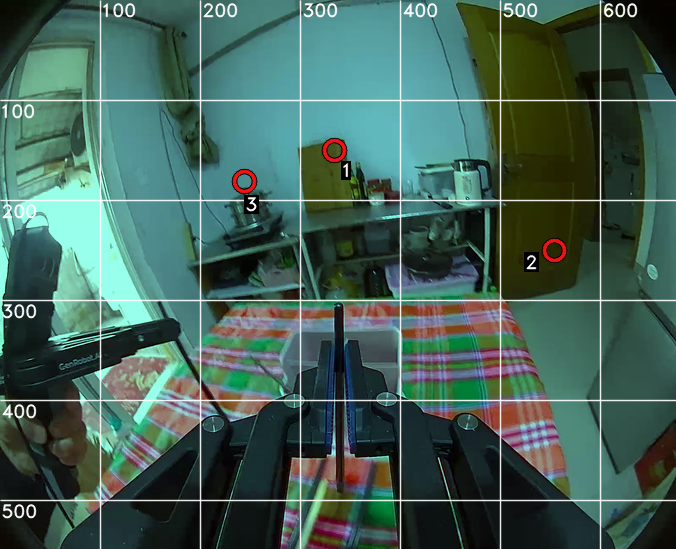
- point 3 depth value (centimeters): 167
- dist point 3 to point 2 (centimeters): 223
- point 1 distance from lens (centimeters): 147
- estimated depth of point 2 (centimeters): 130
